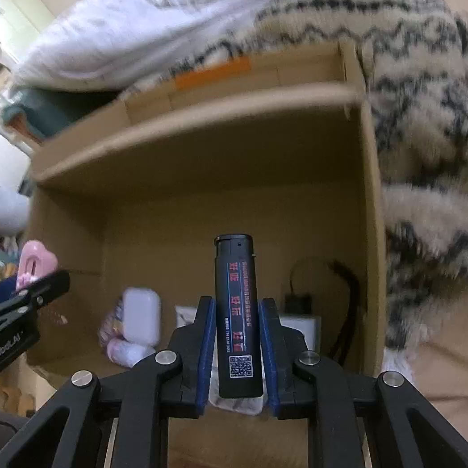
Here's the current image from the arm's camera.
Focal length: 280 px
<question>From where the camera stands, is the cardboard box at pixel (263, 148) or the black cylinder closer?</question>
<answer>The black cylinder.</answer>
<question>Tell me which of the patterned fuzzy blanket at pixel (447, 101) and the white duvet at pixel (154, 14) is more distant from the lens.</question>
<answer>The white duvet.</answer>
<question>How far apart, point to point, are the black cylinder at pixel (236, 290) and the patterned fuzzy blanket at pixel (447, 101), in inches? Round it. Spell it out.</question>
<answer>Nine inches.</answer>
